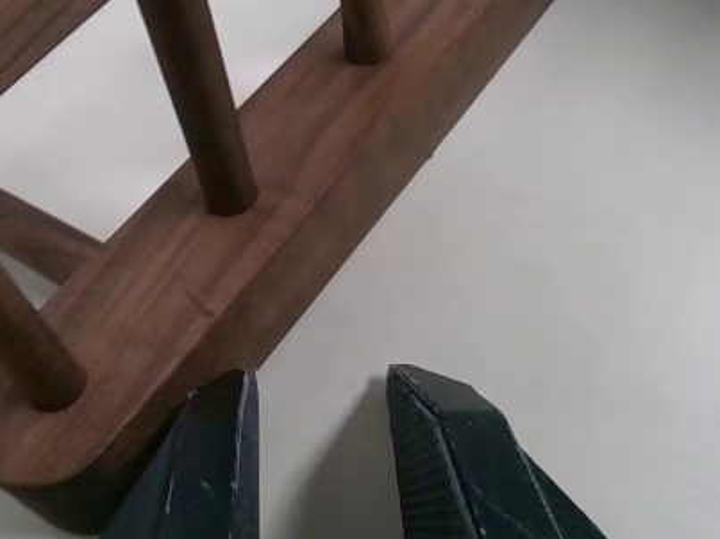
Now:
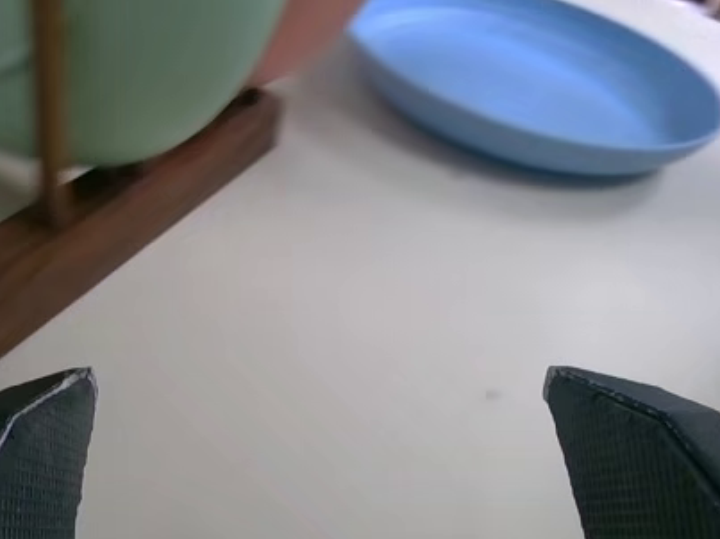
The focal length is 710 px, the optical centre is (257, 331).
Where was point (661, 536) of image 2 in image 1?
on the gripper
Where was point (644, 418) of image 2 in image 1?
on the gripper
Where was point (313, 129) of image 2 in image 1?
out of view
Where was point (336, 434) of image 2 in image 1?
out of view
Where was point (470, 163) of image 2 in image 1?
out of view
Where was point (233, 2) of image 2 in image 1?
out of view
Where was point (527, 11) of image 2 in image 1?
out of view
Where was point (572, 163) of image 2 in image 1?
out of view
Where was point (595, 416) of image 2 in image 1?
on the gripper
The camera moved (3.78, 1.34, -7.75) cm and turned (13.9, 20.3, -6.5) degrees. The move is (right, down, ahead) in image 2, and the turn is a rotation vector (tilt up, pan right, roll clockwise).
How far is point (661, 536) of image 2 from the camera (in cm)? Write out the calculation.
Match in image 1: it moves with the camera, so can't triangulate
Depth ≈ 7.4 cm
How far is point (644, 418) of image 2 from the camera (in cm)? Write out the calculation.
Match in image 1: it moves with the camera, so can't triangulate
Depth ≈ 7.8 cm
